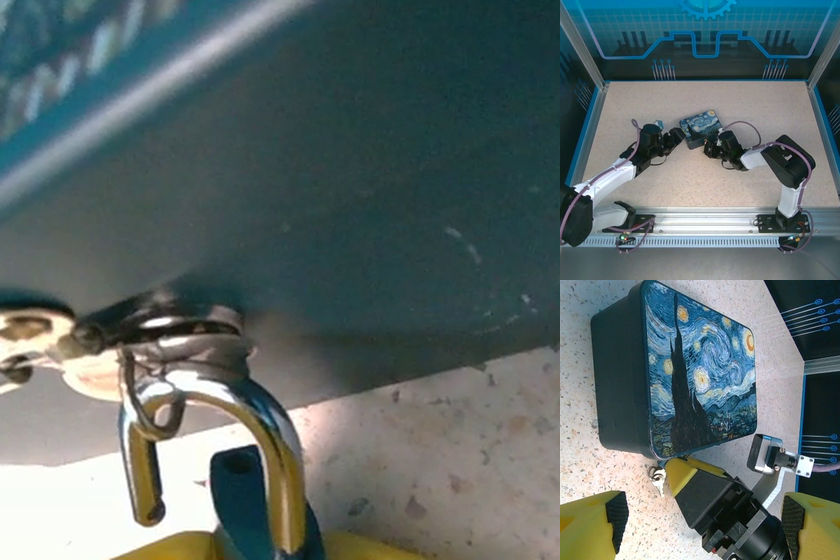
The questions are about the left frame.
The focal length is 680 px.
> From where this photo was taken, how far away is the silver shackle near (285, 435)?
6.8 cm
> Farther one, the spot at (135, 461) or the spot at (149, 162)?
the spot at (135, 461)
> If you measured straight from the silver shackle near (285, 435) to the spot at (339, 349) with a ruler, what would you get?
1.6 cm
